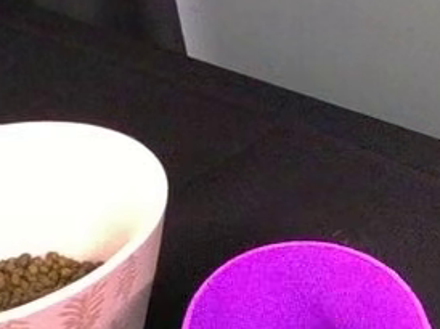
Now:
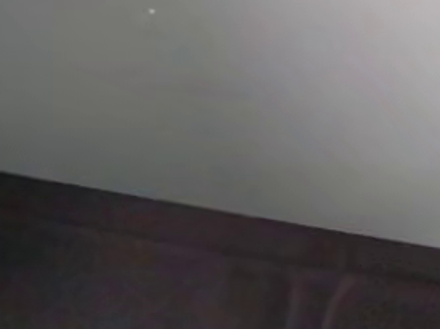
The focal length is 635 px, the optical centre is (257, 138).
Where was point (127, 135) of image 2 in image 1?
[433, 97]
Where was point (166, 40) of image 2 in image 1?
out of view
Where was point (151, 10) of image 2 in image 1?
out of view
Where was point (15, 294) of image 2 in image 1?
[368, 226]
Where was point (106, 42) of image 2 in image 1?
out of view
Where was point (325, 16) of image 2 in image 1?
out of view
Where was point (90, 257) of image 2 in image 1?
out of view
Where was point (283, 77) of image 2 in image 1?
out of view
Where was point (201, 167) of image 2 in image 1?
out of view
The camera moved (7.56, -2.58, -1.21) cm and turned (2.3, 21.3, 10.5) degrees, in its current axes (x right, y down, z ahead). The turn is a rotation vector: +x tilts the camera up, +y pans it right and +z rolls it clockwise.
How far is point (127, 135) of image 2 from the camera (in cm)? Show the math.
Same point in image 1: (433, 97)
Lens distortion: small
Without the rotation = (433, 97) rotated by (-2.3, -21.3, -10.5) degrees = (186, 115)
Disparity in x = 186 - 127 = 59 px
Pixels from centre = 186 - 257 = -71 px
Depth = (focal length · move right - pixels from centre · move ahead) / disparity = (635 · 7.56 - (-71) · (-1.21)) / 59 = (4800.6 - 85.91) / 59 = 4714.69 / 59 = 79.9 cm
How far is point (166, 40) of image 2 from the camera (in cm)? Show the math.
Same point in image 1: out of view, so can't triangulate
Depth by eye ≈ 71.2 cm
